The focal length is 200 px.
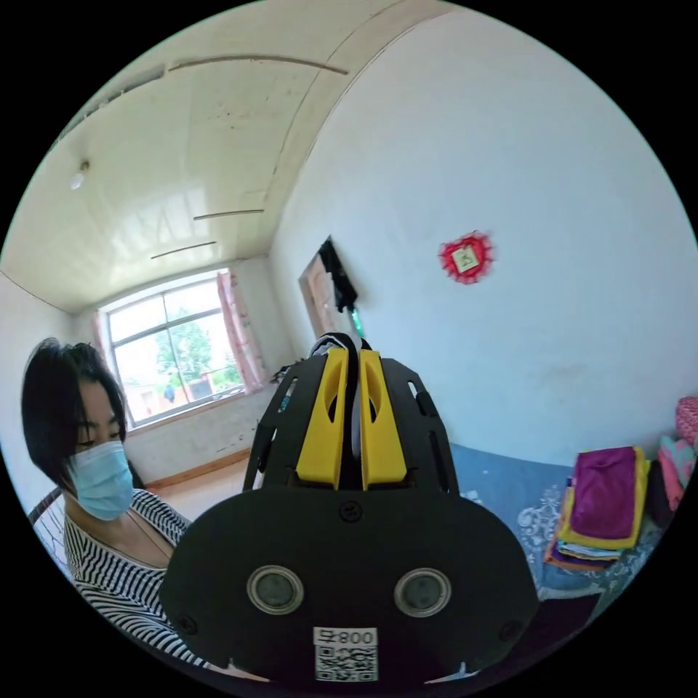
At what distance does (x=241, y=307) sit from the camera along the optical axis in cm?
387.2

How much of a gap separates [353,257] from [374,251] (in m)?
0.287

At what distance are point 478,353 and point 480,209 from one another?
778 mm

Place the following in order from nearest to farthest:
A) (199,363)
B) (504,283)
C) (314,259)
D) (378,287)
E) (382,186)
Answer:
(504,283)
(382,186)
(378,287)
(314,259)
(199,363)

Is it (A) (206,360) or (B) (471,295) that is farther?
(A) (206,360)

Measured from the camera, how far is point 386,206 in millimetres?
1200

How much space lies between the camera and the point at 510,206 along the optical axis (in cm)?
59.8

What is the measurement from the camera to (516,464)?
37.66 inches

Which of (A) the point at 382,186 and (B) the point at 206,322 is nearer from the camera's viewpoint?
(A) the point at 382,186

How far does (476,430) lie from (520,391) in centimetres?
46.5

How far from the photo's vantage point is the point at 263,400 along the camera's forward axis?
404.6cm

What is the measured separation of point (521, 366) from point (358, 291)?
142.5 cm

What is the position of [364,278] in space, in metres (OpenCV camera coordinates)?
(0.110, -0.659, 1.696)

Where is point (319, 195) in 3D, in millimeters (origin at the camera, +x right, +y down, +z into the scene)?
(-348, -1715, 1807)

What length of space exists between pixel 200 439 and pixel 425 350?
4470 millimetres

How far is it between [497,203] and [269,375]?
173.57 inches

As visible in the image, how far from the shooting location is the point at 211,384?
3.683 metres

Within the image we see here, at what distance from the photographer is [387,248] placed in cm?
135.9

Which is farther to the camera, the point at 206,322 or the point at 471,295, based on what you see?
the point at 206,322

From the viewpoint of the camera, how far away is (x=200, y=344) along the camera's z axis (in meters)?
3.611

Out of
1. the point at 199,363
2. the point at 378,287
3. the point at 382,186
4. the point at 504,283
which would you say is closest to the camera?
the point at 504,283

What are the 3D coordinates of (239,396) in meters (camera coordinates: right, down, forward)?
(-2.327, 0.853, 3.830)

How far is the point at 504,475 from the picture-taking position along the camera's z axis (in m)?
0.935
